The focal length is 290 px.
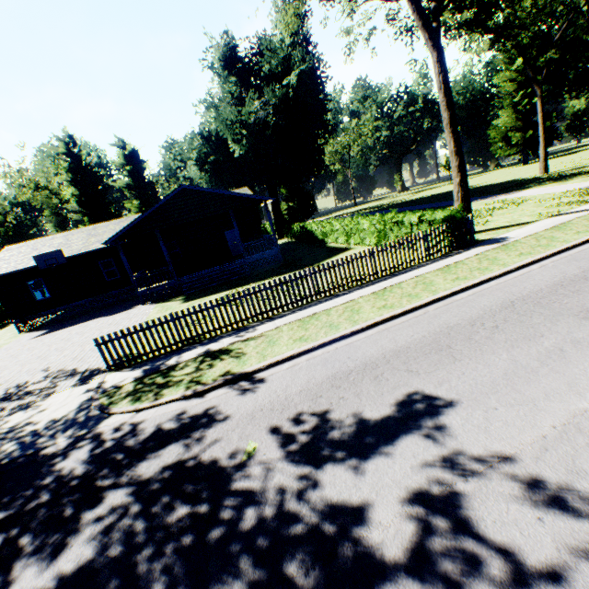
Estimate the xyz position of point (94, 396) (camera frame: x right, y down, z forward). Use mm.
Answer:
(-5475, 2781, 8055)

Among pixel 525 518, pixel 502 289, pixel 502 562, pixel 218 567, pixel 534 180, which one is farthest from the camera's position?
pixel 534 180

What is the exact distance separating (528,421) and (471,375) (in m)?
1.17

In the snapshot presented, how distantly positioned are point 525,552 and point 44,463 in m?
7.84

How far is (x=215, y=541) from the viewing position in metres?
3.52

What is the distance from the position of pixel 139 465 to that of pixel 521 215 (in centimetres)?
1958

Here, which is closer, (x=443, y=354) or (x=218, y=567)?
(x=218, y=567)

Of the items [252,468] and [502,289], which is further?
[502,289]

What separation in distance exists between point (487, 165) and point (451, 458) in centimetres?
9433

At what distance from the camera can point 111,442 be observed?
5957 mm

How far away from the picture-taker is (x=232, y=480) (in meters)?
4.30

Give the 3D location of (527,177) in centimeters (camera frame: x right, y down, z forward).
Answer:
(2646, -1331, 3341)

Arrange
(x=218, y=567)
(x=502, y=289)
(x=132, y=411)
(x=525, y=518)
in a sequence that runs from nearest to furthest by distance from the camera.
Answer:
(x=525, y=518) → (x=218, y=567) → (x=132, y=411) → (x=502, y=289)

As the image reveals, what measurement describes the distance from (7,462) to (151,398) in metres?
2.94

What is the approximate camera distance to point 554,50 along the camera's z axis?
27.2 metres

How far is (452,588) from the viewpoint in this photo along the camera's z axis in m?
2.57

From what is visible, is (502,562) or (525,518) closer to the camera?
(502,562)

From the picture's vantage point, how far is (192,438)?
5445 millimetres

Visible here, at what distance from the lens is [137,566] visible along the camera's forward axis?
3482 millimetres

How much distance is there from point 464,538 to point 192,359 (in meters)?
7.46

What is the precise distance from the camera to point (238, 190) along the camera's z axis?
29078 millimetres

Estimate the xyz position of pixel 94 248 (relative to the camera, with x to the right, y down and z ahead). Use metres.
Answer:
(-14.70, -3.35, 21.62)

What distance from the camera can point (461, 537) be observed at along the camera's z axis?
9.53ft
